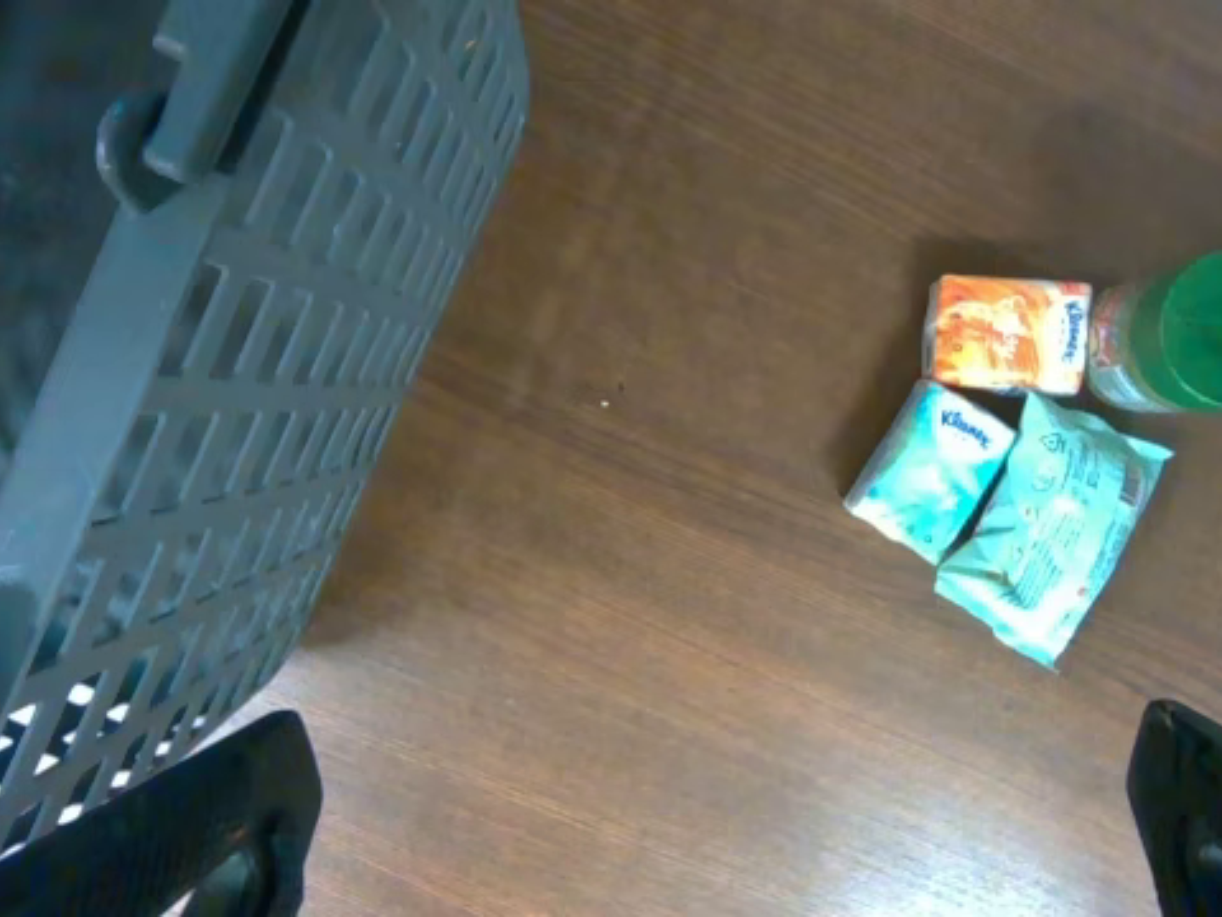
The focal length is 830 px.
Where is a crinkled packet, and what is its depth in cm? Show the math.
Position in the image: (1024, 574)
Edges: (994, 630), (1104, 420)
Size in the image = sqrt((1104 - 994)**2 + (630 - 420)**2) = 237 px
Physical size ~ 11.4 cm
Depth = focal length * physical size / size in the image = 830 * 11.4 / 237 = 39.9 cm
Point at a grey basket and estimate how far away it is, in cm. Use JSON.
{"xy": [148, 556], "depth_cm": 21.4}
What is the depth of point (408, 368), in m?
0.39
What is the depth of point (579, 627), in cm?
42.0
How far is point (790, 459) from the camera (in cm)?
42.0
